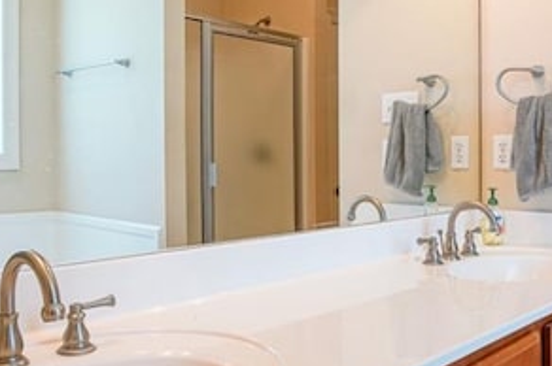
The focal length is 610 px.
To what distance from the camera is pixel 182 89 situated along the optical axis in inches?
52.5

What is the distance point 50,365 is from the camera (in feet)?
2.92

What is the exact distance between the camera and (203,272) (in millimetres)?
1276

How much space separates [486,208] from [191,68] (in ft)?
3.11

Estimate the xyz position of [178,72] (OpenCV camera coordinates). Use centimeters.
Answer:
(-21, -24, 133)

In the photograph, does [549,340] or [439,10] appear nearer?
[549,340]

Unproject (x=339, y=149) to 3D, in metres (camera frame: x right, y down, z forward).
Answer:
(0.18, -0.10, 1.74)

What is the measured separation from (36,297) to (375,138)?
1.14 metres

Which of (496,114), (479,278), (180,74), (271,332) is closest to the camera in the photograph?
(271,332)

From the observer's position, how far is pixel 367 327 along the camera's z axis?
107 centimetres

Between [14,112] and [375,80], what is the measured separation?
1.11 m

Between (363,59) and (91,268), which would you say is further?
(363,59)

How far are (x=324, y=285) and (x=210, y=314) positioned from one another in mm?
343

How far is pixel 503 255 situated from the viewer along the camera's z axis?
1843mm

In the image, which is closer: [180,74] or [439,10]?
[180,74]

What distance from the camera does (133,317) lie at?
113 cm

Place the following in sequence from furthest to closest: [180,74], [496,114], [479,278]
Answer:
[496,114] > [479,278] > [180,74]

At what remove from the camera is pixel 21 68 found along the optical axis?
1.09 meters

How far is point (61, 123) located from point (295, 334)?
57 cm

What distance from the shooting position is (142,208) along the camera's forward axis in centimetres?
125

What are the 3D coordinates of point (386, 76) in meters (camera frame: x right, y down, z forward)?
(0.35, -0.34, 1.91)

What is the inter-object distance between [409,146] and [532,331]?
0.88 metres

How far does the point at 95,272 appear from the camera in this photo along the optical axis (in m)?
1.11
